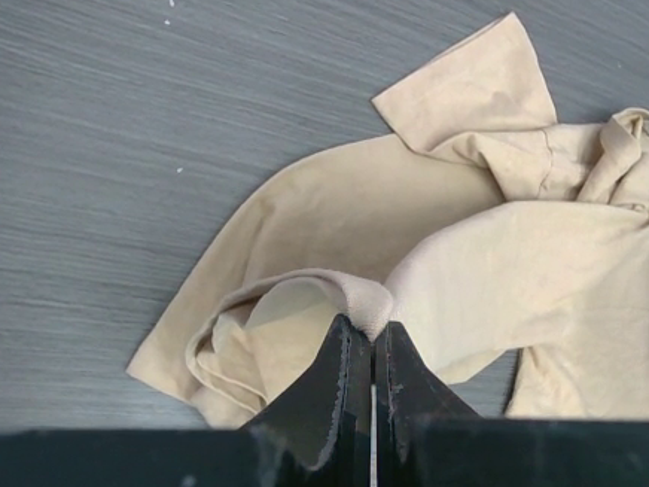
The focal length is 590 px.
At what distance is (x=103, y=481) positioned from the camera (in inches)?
1.30

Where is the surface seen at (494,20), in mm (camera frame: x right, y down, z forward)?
(154, -202, 518)

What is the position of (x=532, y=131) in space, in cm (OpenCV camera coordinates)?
(18.1, -9.8, 49.6)

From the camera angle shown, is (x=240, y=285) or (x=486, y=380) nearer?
(x=240, y=285)

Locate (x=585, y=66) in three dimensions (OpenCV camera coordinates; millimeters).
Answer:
(258, -176, 556)

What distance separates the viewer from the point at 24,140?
0.367m

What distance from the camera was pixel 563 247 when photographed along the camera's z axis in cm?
47.4

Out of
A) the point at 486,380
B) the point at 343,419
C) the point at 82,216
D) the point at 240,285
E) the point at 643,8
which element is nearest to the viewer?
the point at 343,419

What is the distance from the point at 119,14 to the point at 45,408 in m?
0.251

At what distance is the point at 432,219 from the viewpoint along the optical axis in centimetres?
46.6

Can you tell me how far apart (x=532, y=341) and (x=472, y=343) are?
0.082 m

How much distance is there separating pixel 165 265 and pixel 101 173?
0.069 m

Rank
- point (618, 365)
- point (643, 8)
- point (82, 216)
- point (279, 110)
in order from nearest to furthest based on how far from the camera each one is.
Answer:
point (82, 216) → point (279, 110) → point (618, 365) → point (643, 8)

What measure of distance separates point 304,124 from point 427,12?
0.518 feet

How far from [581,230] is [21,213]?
1.365ft

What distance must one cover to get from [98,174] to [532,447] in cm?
38.4

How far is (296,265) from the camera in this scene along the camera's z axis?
421mm

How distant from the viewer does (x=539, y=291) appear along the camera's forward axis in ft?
1.516

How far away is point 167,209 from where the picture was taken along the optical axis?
39.3 cm

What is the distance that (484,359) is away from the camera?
451 mm

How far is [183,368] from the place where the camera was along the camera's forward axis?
381mm

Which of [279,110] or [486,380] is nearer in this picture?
[279,110]

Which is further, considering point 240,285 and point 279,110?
point 279,110
